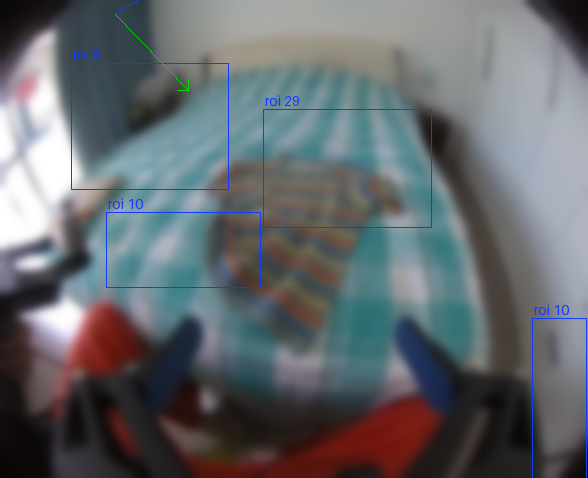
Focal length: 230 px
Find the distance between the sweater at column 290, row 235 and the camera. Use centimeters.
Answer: 43.3
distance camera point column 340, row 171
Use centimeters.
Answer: 59.7
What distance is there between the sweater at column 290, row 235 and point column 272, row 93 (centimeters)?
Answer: 135.6
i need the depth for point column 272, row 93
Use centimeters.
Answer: 126.7
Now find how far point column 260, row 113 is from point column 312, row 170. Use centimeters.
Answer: 81.3
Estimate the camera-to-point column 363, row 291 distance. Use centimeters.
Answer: 37.1
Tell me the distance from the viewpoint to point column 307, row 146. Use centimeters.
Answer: 70.0
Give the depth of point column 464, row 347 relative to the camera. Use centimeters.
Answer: 29.0
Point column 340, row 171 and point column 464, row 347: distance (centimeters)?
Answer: 52.8
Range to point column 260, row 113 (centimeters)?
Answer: 112.1
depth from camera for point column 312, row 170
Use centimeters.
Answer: 60.8
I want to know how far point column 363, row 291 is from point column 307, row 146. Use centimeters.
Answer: 54.0
